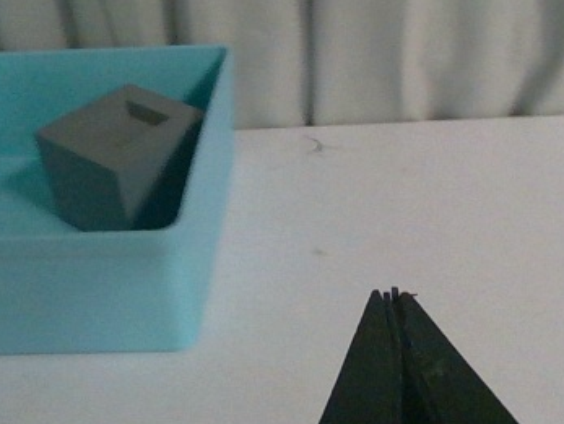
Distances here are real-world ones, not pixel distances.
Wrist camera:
Distance from pixel (277, 366) to pixel (462, 247)? A rough figure will do. Say it as you would aloud. seventeen centimetres
What's the distance to pixel (73, 215) from the camera position? A rough figure will do. Say it as you would aloud. fifty centimetres
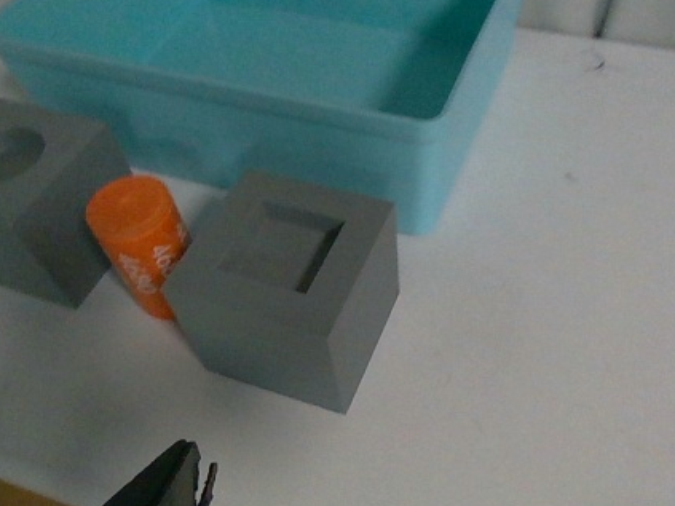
Distance from the square-recess cube at (286, 320) to pixel (549, 7)? A rough figure will do. Say it as you would aloud. forty-one centimetres
What's the distance to the square-recess cube at (286, 320) from the camera position? A rough figure will do. Say it as you would aloud. twenty-nine centimetres
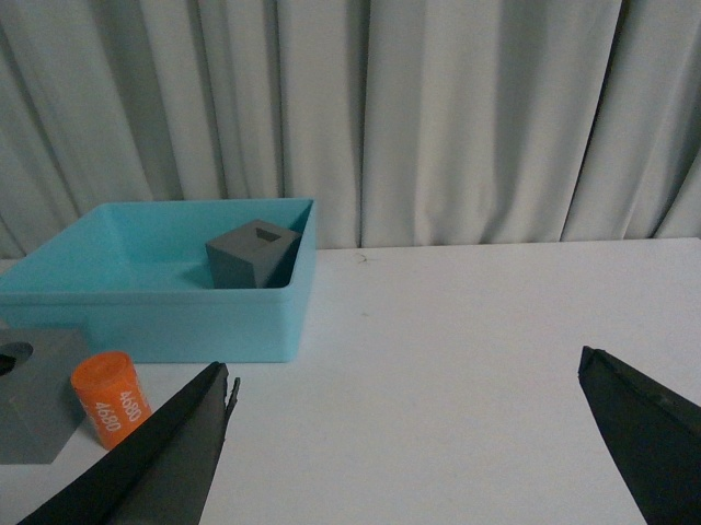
Distance from pixel (461, 464) to pixel (653, 63)? A rough figure will do. Say it as you would aloud. fifty-three centimetres
What's the distance to pixel (175, 163) from the camera position? A rough figure will do. Say it as you would aloud. sixty-one centimetres
